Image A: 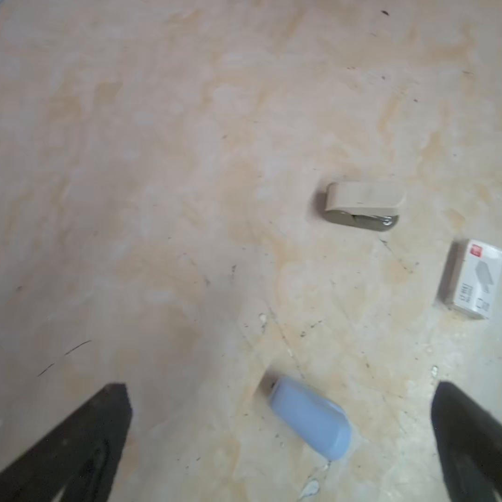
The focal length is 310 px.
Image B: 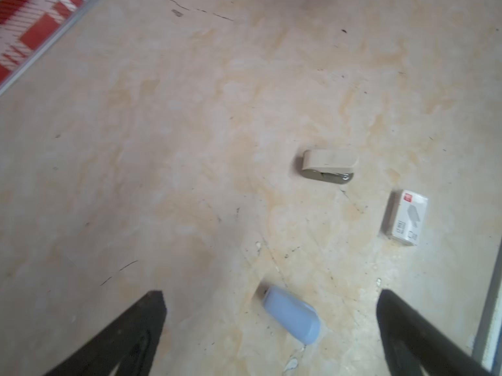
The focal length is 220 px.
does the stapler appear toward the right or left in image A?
Right.
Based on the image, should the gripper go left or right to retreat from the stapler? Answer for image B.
Left.
